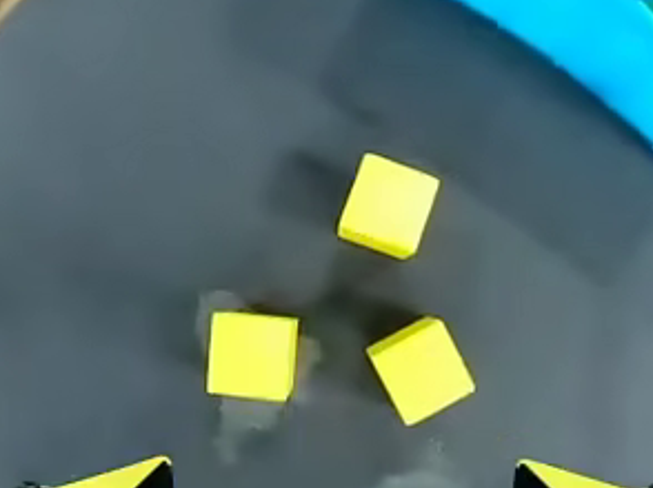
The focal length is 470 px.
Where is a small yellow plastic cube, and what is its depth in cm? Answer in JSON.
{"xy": [254, 347], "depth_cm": 16.8}
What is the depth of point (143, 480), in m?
0.09
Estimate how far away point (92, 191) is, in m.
0.20
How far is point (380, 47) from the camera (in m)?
0.20
